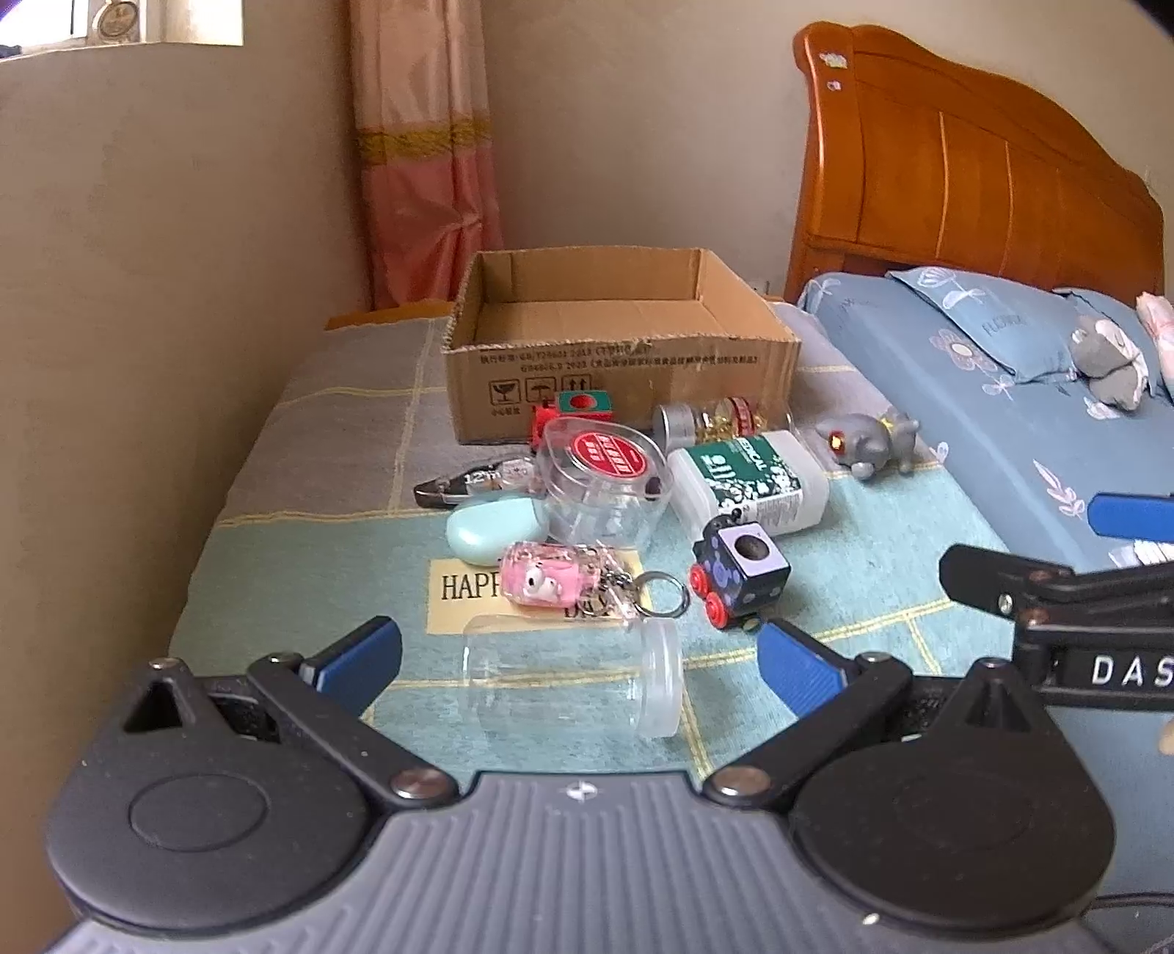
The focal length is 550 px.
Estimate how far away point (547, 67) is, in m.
0.873
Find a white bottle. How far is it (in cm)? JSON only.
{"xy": [768, 478], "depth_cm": 29.4}
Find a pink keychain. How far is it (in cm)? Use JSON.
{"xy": [540, 574], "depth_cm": 26.4}
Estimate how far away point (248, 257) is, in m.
0.442
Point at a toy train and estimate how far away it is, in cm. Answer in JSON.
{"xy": [739, 574], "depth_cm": 23.7}
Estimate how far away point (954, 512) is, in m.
0.334
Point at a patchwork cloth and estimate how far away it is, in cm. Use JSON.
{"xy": [320, 541], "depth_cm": 30.7}
